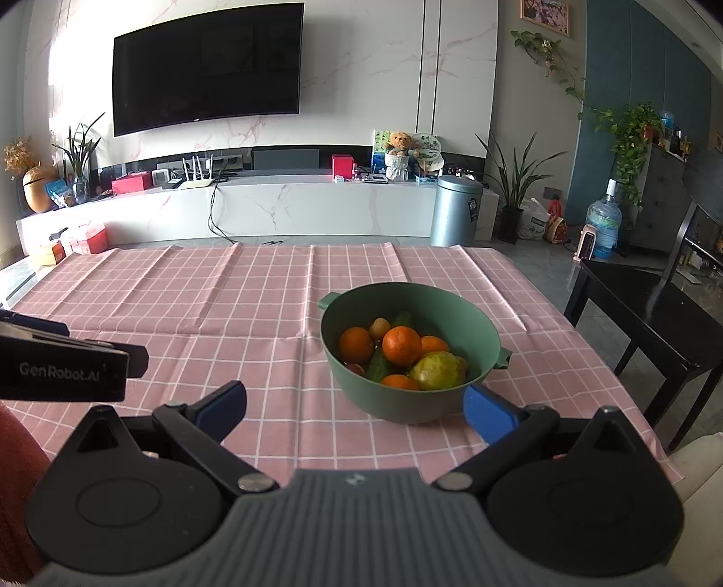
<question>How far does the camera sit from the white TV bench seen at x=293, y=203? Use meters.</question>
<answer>1.78 meters</answer>
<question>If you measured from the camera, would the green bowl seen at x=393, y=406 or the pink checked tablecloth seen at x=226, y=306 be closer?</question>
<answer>The green bowl</answer>
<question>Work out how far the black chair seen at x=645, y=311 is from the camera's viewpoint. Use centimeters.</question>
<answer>52 centimeters</answer>
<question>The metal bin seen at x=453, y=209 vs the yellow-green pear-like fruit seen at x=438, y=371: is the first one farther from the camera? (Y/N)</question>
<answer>Y</answer>
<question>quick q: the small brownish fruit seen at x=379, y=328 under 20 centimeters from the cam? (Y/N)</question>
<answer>N</answer>
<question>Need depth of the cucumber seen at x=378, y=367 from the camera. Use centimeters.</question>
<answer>36 centimeters</answer>
